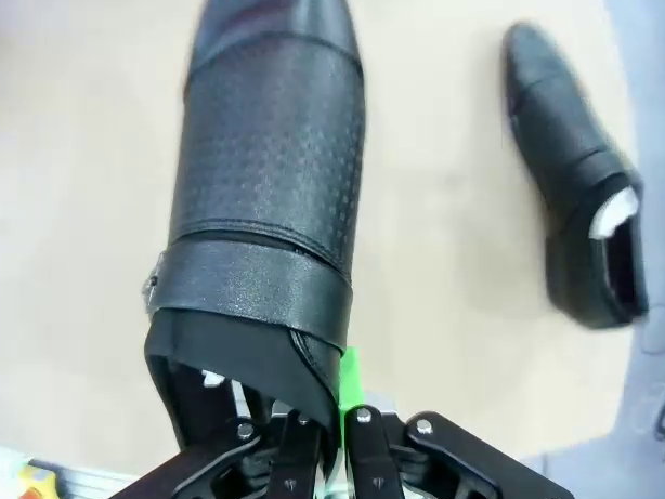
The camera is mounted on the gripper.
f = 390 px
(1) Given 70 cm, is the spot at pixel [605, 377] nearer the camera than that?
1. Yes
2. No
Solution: 1.
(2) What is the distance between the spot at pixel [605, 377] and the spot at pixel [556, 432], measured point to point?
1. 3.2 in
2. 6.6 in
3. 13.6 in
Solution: 1.
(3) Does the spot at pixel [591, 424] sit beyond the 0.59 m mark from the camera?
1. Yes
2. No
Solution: 2.
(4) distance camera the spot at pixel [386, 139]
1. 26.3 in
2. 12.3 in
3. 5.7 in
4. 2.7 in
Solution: 2.
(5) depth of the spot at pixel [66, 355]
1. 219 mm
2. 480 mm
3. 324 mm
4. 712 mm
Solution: 3.
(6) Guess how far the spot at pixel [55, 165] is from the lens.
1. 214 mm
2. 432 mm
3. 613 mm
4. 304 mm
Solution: 4.
